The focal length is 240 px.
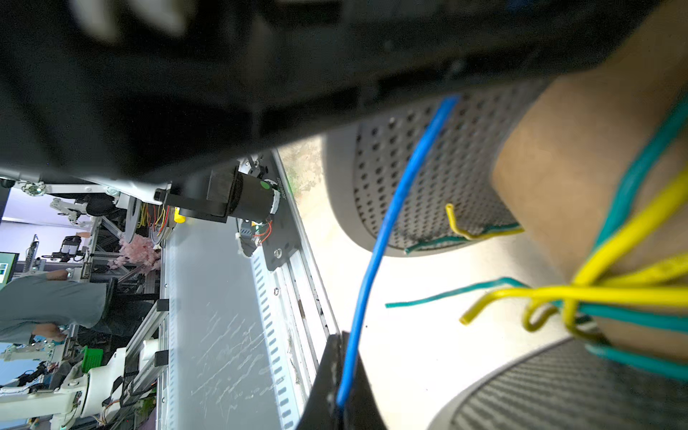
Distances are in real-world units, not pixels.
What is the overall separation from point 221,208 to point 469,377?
310 mm

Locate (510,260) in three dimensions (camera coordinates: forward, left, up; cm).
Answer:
(17.2, -12.1, -3.2)

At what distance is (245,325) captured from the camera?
379mm

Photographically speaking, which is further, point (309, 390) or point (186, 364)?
point (186, 364)

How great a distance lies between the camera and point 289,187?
372 millimetres

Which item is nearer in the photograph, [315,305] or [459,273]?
[459,273]

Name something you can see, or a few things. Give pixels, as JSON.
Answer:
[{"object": "thin bright blue cable", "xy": [387, 223]}]

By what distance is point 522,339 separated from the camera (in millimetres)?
160

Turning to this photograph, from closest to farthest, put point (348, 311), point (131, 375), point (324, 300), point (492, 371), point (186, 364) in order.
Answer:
1. point (492, 371)
2. point (348, 311)
3. point (324, 300)
4. point (186, 364)
5. point (131, 375)

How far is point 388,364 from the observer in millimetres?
218

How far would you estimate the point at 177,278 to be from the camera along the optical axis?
623 mm

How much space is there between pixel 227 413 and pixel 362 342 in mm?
282

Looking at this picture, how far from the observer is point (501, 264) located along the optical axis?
17.5 centimetres

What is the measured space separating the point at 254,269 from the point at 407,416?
0.285 meters

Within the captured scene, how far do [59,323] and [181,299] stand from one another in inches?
94.01

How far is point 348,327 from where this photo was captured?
0.255 metres

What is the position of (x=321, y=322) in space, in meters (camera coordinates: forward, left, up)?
(0.282, 0.022, -0.120)

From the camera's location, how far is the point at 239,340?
1.247 ft
